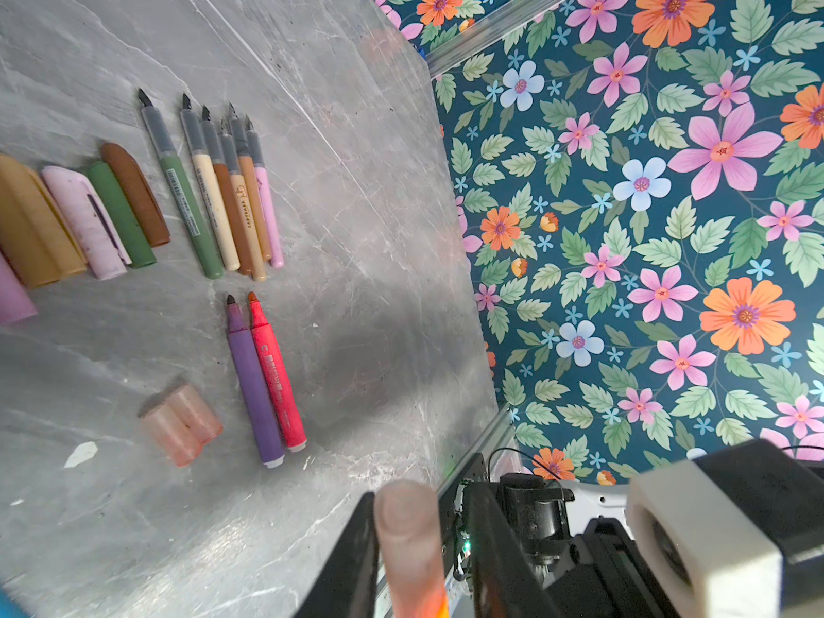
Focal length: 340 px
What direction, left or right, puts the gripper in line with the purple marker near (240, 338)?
left
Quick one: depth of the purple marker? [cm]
25.2
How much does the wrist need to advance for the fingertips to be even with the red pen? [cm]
16.4
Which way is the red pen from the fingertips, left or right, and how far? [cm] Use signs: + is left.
11.9
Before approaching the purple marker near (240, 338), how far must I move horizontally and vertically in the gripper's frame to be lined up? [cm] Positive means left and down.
(13.4, 4.0)
